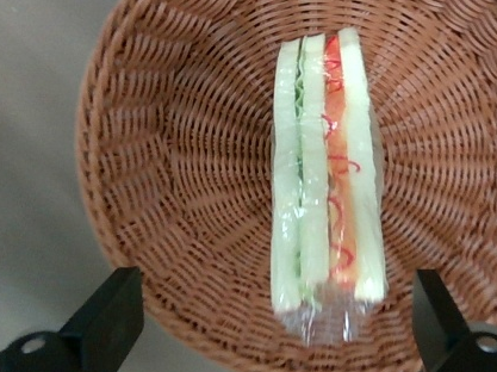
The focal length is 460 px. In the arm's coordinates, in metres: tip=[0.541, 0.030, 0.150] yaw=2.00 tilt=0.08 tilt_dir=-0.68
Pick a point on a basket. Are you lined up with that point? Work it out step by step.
Basket: pixel (109, 116)
Spot straight below the gripper: (295, 221)
Error right in the image ~ -0.117 m
Error up in the image ~ 0.037 m
Image right, in the arm's axes = (cos(yaw), sin(yaw)) = (cos(2.00), sin(2.00)) = (-0.416, 0.909)
Image up, in the arm's axes = (-sin(yaw), cos(yaw)) = (-0.909, -0.416)
Move = error right * image right + error up * image up = -0.117 * (-0.416, 0.909) + 0.037 * (-0.909, -0.416) = (0.015, -0.122) m
Target = tip + move = (0.541, 0.030) + (0.015, -0.122) = (0.556, -0.092) m
Distance to move = sqrt(0.015**2 + (-0.122)**2) = 0.123 m
Lined up (within 0.02 m)? 0.123 >= 0.02, so no
